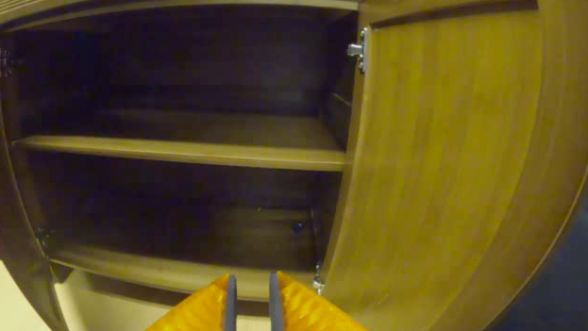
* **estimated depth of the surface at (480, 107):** 11.4 cm
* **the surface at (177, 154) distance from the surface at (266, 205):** 38.1 cm
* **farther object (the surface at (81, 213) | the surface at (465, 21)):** the surface at (81, 213)
